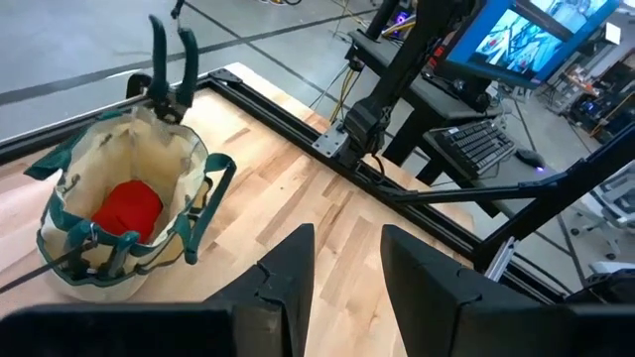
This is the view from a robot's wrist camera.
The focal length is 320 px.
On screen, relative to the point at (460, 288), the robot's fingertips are higher.
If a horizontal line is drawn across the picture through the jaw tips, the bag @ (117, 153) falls above it.
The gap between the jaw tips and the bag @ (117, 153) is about 37.9 centimetres.
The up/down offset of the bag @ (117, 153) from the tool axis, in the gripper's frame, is 4.4 centimetres down.
